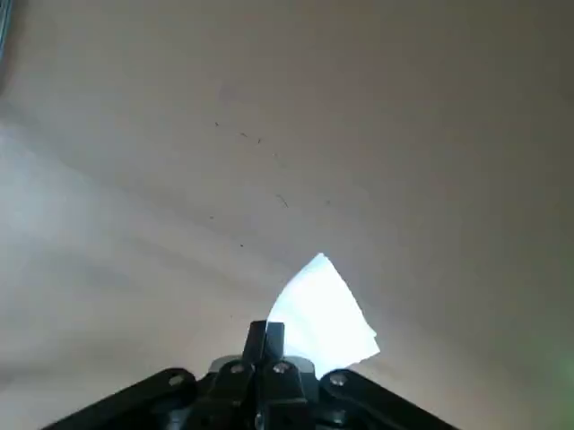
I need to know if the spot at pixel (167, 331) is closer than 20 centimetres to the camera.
No.
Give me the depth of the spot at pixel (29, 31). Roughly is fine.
40 centimetres.
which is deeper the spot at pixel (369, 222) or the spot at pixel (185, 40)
The spot at pixel (369, 222).
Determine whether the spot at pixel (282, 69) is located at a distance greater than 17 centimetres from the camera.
Yes.
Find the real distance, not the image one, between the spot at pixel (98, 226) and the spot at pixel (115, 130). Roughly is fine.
13 centimetres.
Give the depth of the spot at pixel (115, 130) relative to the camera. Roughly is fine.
43 centimetres.
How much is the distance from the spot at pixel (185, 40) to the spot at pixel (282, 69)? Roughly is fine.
12 centimetres.
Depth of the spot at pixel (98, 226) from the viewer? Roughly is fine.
47 centimetres.
